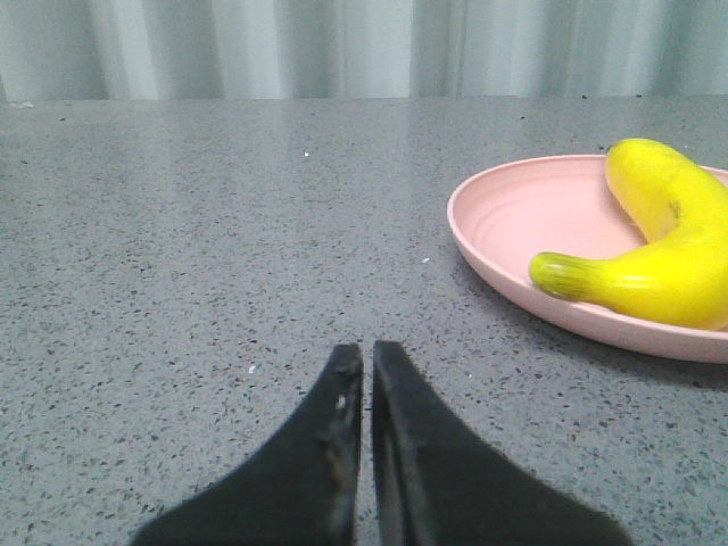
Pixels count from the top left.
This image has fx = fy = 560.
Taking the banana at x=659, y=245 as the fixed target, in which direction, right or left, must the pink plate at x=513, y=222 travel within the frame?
right
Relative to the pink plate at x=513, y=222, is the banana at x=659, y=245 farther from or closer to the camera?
closer
